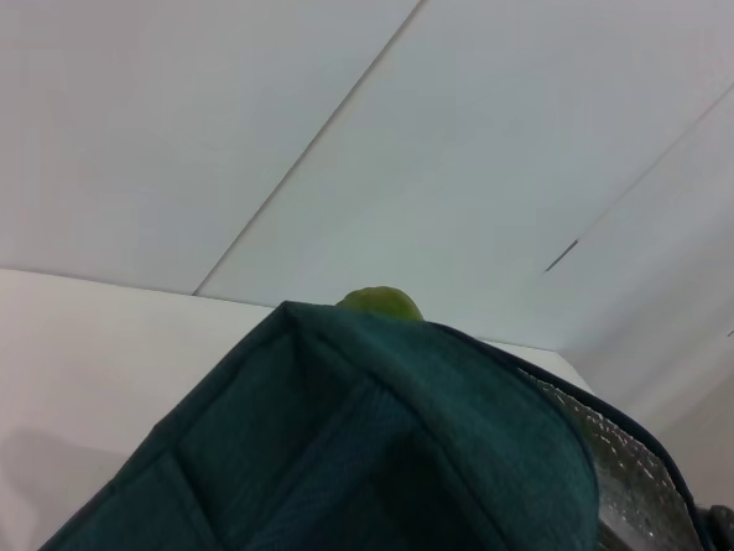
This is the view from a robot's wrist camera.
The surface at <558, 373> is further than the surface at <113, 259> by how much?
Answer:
46.5 cm.
